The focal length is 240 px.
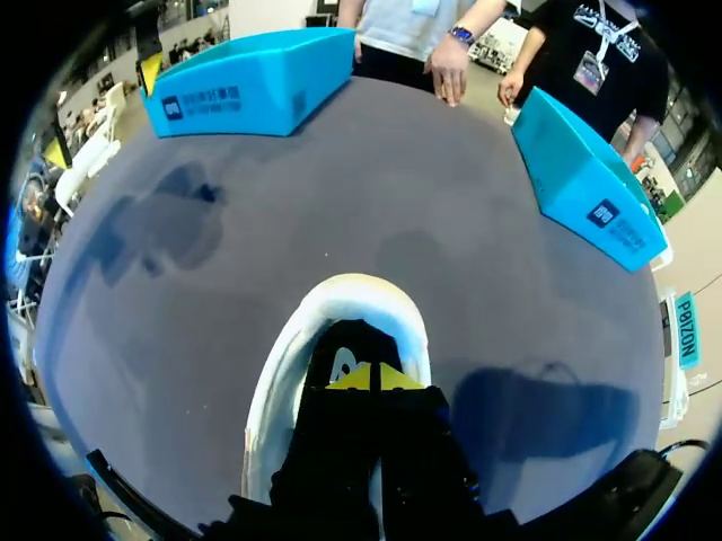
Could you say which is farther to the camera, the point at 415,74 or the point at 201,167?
the point at 415,74

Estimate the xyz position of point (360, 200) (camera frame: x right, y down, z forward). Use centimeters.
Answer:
(-1.8, -8.6, 25.4)

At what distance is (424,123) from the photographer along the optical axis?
0.35 metres

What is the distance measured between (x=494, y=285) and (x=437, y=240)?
80mm

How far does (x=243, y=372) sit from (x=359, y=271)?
13.9cm

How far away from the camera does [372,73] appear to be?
0.47 meters

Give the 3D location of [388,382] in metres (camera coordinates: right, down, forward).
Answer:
(0.004, 0.039, 0.082)

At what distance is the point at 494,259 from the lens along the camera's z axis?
248 mm

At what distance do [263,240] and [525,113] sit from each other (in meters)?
0.57

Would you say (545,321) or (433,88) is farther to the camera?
(433,88)

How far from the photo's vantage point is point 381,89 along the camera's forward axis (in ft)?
1.33

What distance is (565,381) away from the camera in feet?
0.65

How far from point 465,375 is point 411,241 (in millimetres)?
142

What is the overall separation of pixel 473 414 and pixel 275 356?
17.8 cm

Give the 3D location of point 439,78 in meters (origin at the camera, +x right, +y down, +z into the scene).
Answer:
(0.146, -0.466, 0.396)

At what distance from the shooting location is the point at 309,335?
0.11 meters

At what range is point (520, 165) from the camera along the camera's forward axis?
1.172ft

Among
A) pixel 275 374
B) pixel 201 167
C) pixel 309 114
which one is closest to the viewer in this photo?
pixel 275 374

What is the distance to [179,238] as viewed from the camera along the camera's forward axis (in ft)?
0.66

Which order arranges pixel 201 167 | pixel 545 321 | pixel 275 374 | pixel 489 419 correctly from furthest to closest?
pixel 201 167 > pixel 545 321 > pixel 489 419 > pixel 275 374

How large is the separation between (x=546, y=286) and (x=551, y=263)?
0.04m

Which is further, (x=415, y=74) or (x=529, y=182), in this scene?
(x=415, y=74)

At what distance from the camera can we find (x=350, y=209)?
246mm
